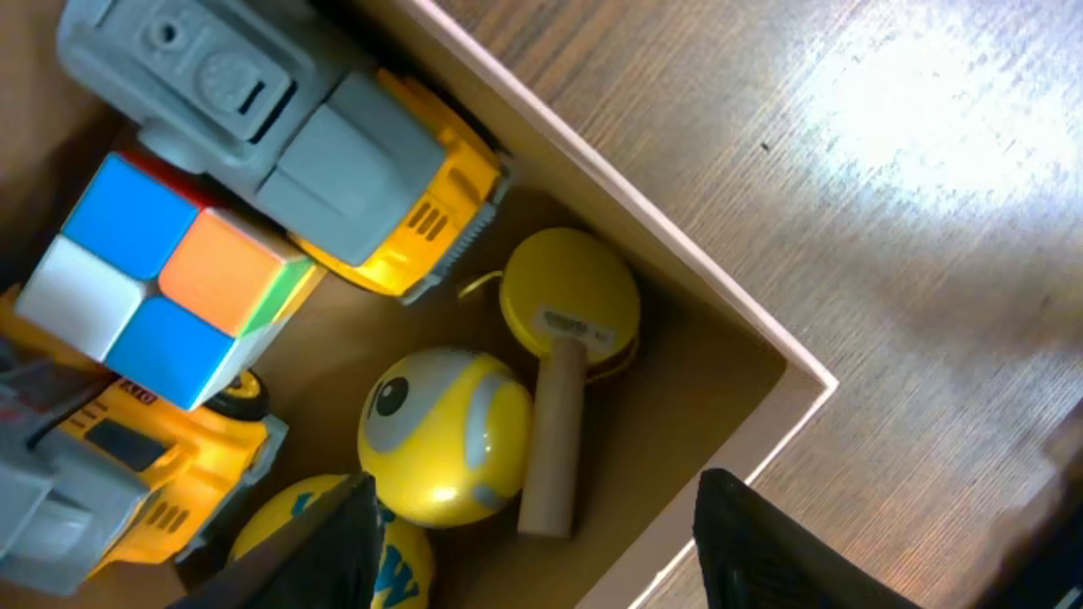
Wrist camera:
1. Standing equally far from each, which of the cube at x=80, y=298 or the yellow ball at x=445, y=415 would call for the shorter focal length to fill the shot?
The yellow ball
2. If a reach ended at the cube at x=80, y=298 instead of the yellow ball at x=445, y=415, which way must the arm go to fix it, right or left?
Right
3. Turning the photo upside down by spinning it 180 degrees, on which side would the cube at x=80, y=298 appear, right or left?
Right
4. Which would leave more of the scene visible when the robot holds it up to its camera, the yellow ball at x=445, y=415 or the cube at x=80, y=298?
The cube
